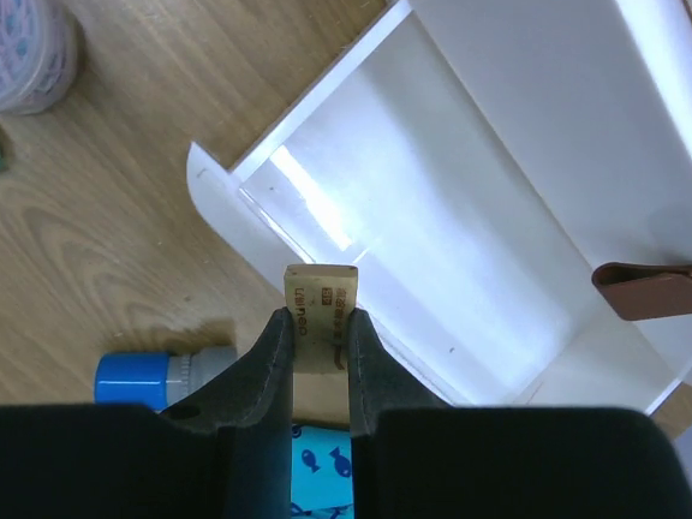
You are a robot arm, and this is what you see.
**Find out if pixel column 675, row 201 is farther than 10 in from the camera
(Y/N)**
N.

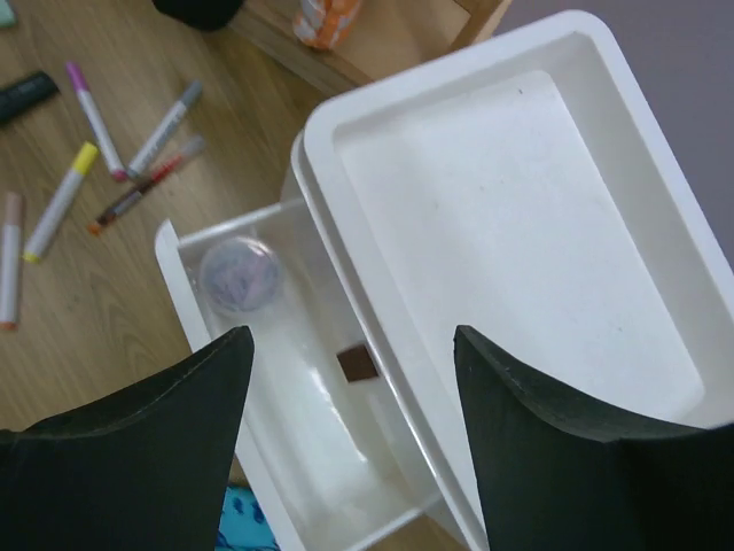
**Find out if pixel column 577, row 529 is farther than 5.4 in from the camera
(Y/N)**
N.

